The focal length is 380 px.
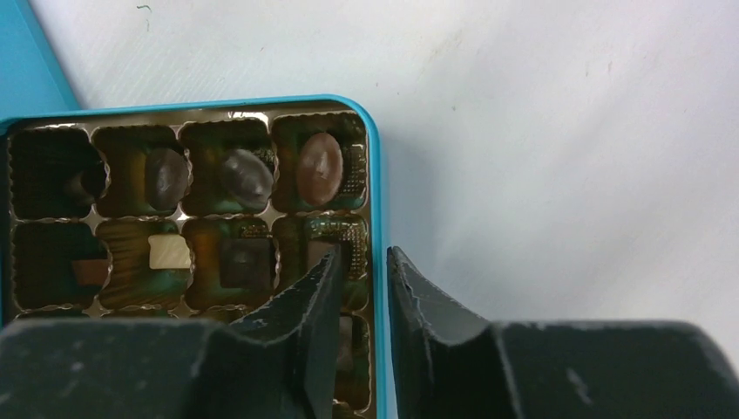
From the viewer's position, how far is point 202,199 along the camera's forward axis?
0.578ft

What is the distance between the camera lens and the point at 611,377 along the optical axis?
31 mm

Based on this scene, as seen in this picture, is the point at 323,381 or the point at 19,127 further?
the point at 19,127

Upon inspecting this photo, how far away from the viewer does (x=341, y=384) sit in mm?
172

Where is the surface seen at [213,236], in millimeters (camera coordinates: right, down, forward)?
(-73, 12, 179)

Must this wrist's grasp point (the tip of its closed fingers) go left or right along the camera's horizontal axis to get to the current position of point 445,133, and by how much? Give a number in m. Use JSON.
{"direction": "right", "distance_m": 0.044}

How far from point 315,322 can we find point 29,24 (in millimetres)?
305

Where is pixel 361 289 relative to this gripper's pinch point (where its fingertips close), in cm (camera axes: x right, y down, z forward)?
(-0.1, 1.8, 1.9)

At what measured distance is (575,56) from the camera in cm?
19.3

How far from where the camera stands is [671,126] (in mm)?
185

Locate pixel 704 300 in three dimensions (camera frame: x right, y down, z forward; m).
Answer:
(0.165, 0.044, 0.183)

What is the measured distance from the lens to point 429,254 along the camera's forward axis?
205 millimetres

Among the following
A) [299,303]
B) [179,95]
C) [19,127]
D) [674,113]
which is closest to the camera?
[299,303]

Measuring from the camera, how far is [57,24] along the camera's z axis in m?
0.245

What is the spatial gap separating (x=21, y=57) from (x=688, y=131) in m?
0.397

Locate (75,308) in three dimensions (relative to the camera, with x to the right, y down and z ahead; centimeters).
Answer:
(-14.0, 4.7, 17.9)

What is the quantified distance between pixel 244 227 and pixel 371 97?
99 millimetres

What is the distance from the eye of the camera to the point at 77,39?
0.243 metres

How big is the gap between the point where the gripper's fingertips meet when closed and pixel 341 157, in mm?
47

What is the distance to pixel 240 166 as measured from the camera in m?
0.173

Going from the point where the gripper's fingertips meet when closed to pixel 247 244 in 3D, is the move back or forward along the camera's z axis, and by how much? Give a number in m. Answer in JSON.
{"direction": "forward", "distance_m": 0.025}

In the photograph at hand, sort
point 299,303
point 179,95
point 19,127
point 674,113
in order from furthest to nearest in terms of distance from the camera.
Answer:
point 179,95 > point 674,113 > point 19,127 > point 299,303

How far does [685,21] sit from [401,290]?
0.674 ft

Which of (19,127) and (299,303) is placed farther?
(19,127)

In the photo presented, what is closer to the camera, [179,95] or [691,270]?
[691,270]

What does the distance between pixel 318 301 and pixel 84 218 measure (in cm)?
14.7

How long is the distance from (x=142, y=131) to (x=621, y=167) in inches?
9.09
